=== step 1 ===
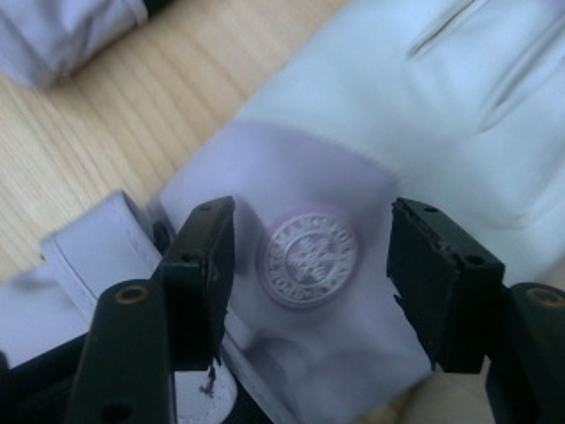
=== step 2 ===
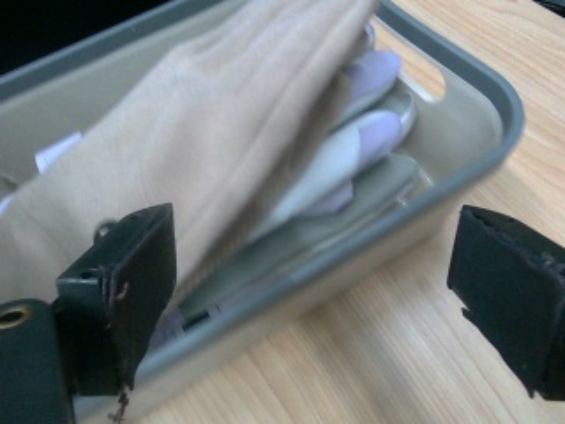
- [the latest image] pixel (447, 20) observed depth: 33.2 centimeters
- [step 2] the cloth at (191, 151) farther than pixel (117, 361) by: 10.6 centimeters
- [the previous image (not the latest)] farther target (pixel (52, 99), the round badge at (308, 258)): Pixel (52, 99)
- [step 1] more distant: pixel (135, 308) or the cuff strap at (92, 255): The cuff strap at (92, 255)
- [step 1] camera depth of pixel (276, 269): 11.0 centimeters
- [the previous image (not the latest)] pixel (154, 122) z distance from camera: 16.0 centimeters
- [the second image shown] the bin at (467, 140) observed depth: 20.3 centimeters
